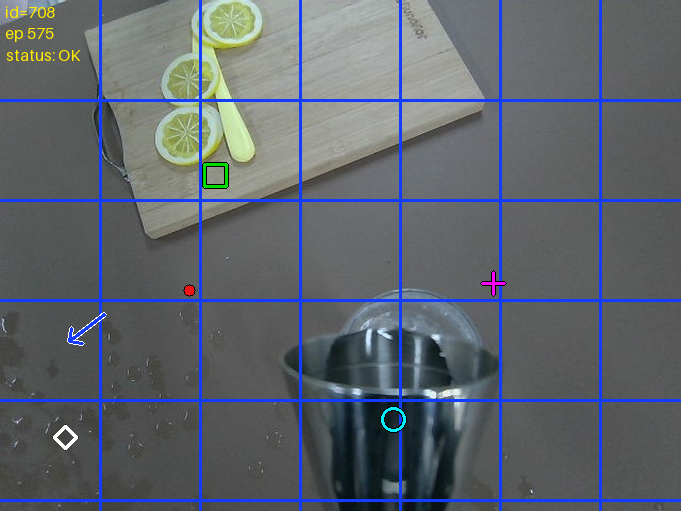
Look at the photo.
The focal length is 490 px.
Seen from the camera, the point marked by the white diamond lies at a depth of 40 centimeters.
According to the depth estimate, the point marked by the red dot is 43 centimeters from the camera.
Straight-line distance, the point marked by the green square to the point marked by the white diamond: 25 centimeters.
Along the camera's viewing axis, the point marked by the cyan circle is 23 centimeters out.
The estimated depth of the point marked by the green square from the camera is 44 centimeters.
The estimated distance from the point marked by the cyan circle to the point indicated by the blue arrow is 33 centimeters.
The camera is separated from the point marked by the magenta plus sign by 42 centimeters.
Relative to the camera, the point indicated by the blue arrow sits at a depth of 43 centimeters.
